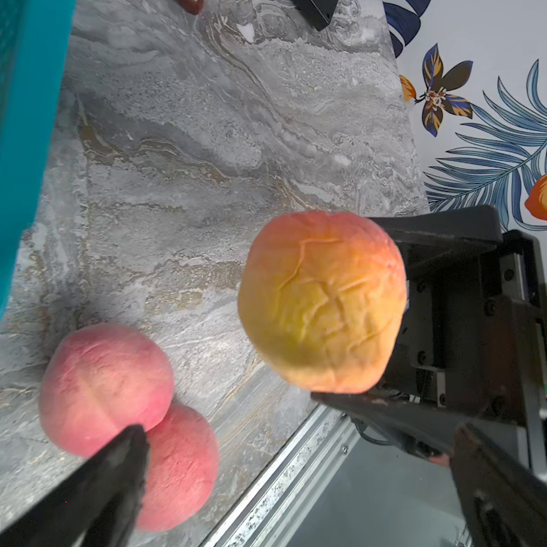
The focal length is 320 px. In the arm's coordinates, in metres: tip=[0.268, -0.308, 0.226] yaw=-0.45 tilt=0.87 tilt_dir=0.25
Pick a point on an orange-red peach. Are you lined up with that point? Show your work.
Orange-red peach: at (109, 376)
Spot straight below the gripper: (147, 355)
Error right in the image ≈ -0.023 m
Error up in the image ≈ -0.007 m
Image right, in the arm's axes = (cos(yaw), sin(yaw)) = (cos(-0.45), sin(-0.45)) = (0.900, -0.435)
Image up, in the arm's axes = (-sin(yaw), cos(yaw)) = (0.435, 0.900)
Move = error right × image right + error up × image up = -0.023 × (0.900, -0.435) + (-0.007) × (0.435, 0.900) = (-0.024, 0.004) m
Target = tip + move = (0.268, -0.308) + (-0.024, 0.004) = (0.244, -0.304) m
Length of the move = √((-0.024)² + 0.004²) = 0.024 m
Lined up (within 0.02 m)? 0.024 ≥ 0.02, so no
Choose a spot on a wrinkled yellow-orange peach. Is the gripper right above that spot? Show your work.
Wrinkled yellow-orange peach: at (324, 293)
Spot straight below the gripper: (147, 355)
Error right in the image ≈ 0.014 m
Error up in the image ≈ 0.041 m
Image right, in the arm's axes = (cos(yaw), sin(yaw)) = (cos(-0.45), sin(-0.45)) = (0.900, -0.435)
Image up, in the arm's axes = (-sin(yaw), cos(yaw)) = (0.435, 0.900)
Move = error right × image right + error up × image up = 0.014 × (0.900, -0.435) + 0.041 × (0.435, 0.900) = (0.030, 0.031) m
Target = tip + move = (0.268, -0.308) + (0.030, 0.031) = (0.298, -0.277) m
Length of the move = √(0.030² + 0.031²) = 0.043 m
Lined up (within 0.02 m)? 0.043 ≥ 0.02, so no
